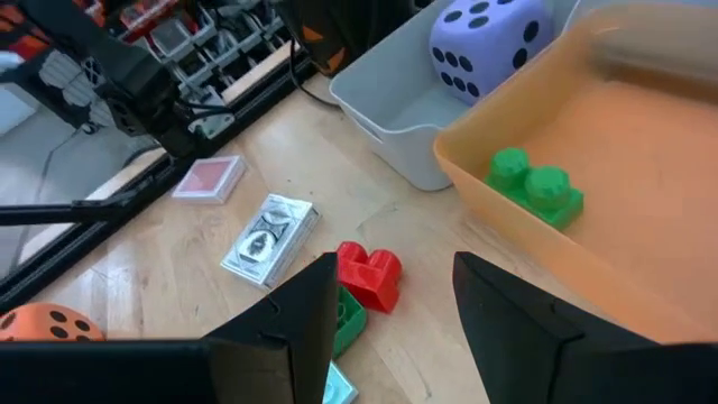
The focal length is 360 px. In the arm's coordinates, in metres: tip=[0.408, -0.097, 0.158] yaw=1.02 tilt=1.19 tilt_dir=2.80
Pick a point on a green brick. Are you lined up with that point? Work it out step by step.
Green brick: at (536, 186)
Spot straight below the gripper: (499, 402)
Offset right in the image ≈ 0.061 m
Offset up in the image ≈ 0.109 m
Image right, in the arm's axes = (cos(yaw), sin(yaw)) = (cos(1.02), sin(1.02)) = (0.523, 0.852)
Image up, in the arm's axes = (-sin(yaw), cos(yaw)) = (-0.852, 0.523)
Move = offset right * image right + offset up * image up = 0.061 * (0.523, 0.852) + 0.109 * (-0.852, 0.523) = (-0.061, 0.109) m
New position = tip + move = (0.408, -0.097) + (-0.061, 0.109) = (0.347, 0.012) m
Distance to move = sqrt((-0.061)^2 + 0.109^2) = 0.125 m
Lined up (within 0.02 m)? 0.125 >= 0.02, so no
